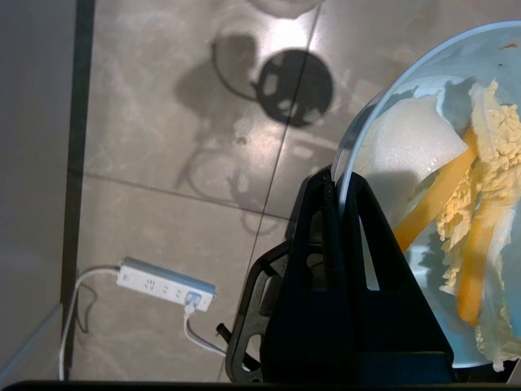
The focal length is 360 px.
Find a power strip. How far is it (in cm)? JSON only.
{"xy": [147, 278], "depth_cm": 79.8}
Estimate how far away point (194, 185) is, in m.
0.76
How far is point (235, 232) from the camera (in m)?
0.81
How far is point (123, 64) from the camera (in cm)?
65.4
